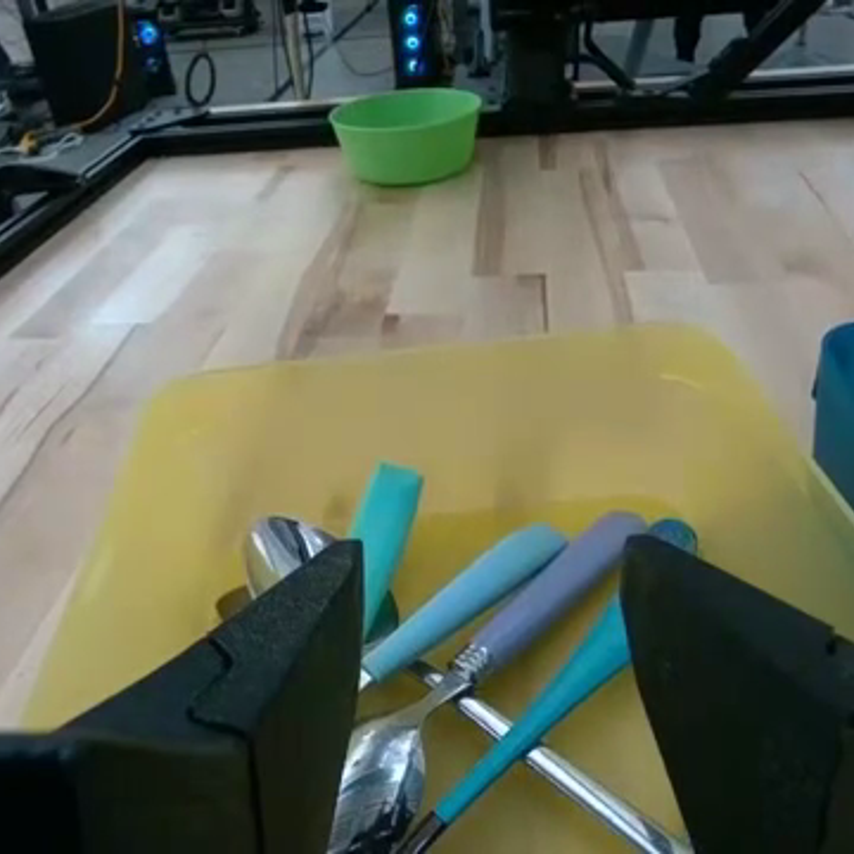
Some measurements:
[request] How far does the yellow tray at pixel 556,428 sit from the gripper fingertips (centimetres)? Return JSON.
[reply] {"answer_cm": 15.7}
